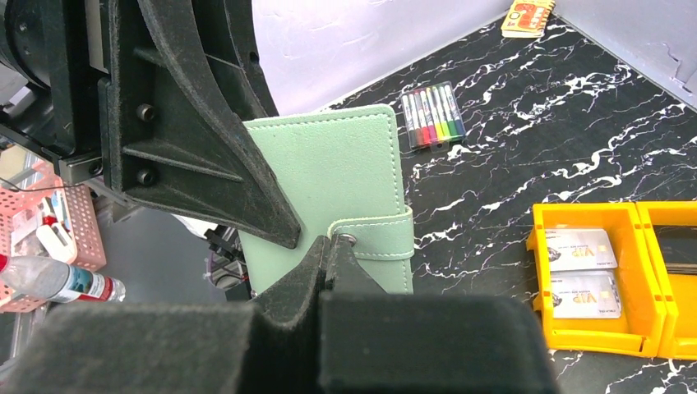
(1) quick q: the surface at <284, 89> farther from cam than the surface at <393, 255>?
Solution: Yes
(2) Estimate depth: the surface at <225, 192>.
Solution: Looks like 151 mm.
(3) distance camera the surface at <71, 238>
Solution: It's 717 mm away.
